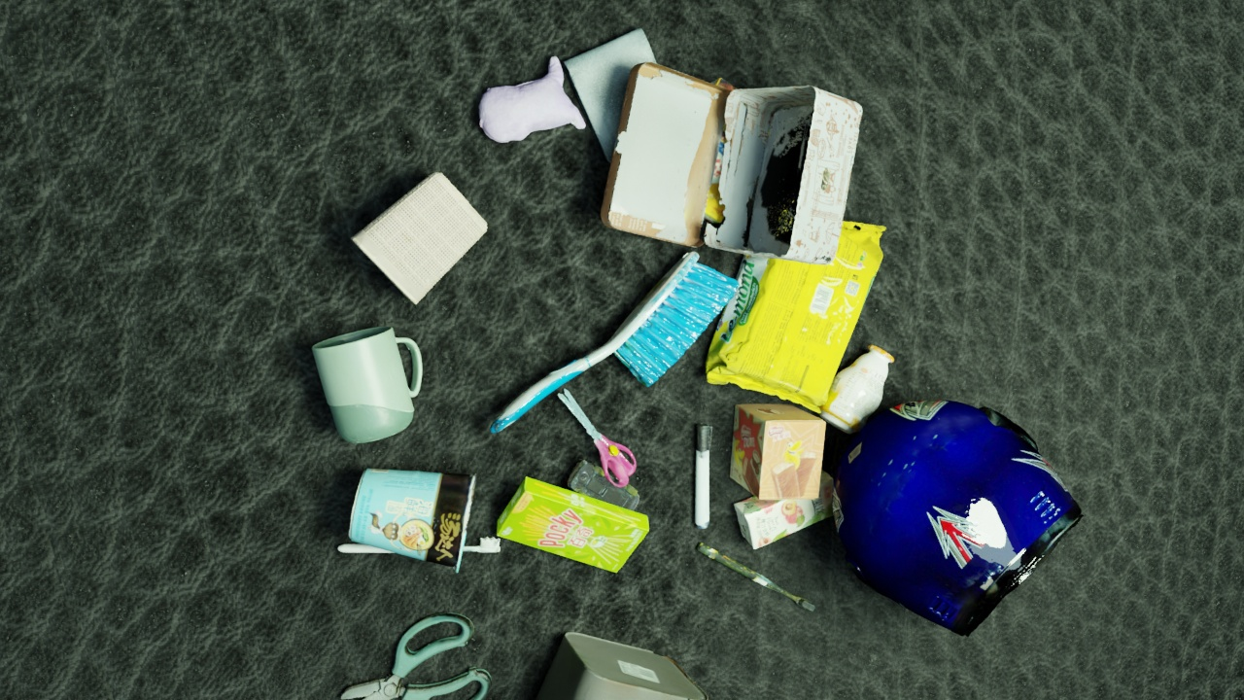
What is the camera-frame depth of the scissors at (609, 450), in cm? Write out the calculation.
Edge pixels: (557, 394), (634, 472)
Physical span parallel to the image plane ≈ 12.6 cm
Span in the image = sqrt((634 - 557)^2 + (472 - 394)^2) = 110 px
Focal length ≈ 890 px
Distance = focal length * physical span / span in the image = 890 * 12.6 / 110 = 101.9 cm
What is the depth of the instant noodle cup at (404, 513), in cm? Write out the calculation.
Edge pixels: (353, 502), (468, 523)
Physical span parallel to the image plane ≈ 12.6 cm
Span in the image = sqrt((468 - 353)^2 + (523 - 502)^2) = 117 px
Distance = focal length * physical span / span in the image = 890 * 12.6 / 117 = 95.8 cm
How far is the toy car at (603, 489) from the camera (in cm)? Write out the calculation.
Edge pixels: (571, 472), (639, 503)
Physical span parallel to the image plane ≈ 8.8 cm
Span in the image = sqrt((639 - 571)^2 + (503 - 472)^2) = 75 px
Distance = focal length * physical span / span in the image = 890 * 8.8 / 75 = 104.4 cm
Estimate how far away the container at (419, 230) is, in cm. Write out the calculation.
Edge pixels: (382, 272), (463, 195)
Physical span parallel to the image plane ≈ 11.6 cm
Span in the image = sqrt((463 - 382)^2 + (272 - 195)^2) = 112 px
Distance = focal length * physical span / span in the image = 890 * 11.6 / 112 = 92.2 cm
